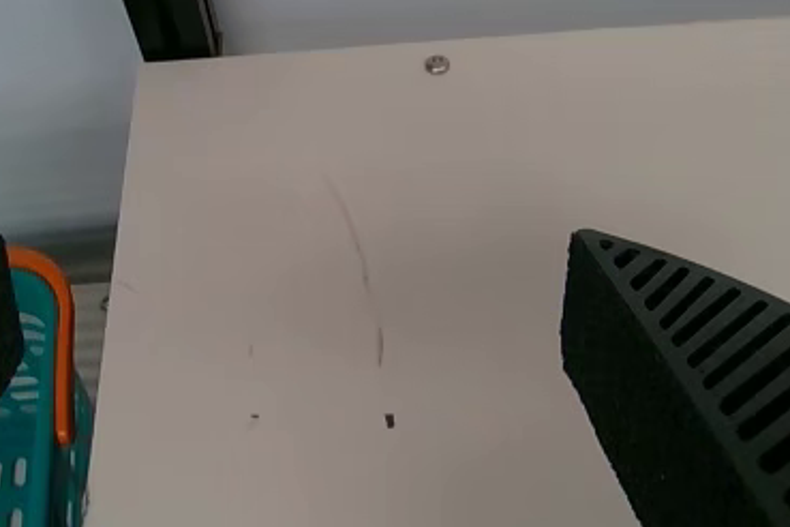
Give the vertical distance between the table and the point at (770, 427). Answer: Approx. 26 centimetres
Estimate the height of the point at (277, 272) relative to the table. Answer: Approx. 0 centimetres
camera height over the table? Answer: Approx. 34 centimetres
